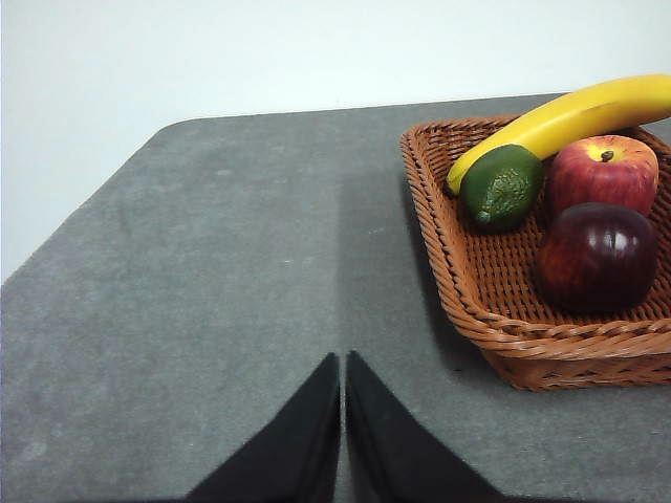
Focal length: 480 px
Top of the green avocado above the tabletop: 67 millimeters.
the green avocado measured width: 52 millimeters.
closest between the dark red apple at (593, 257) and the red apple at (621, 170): The dark red apple.
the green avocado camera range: 338 millimeters.
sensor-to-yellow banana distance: 372 millimeters.
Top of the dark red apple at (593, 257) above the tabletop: 73 millimeters.
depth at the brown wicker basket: 311 millimeters.
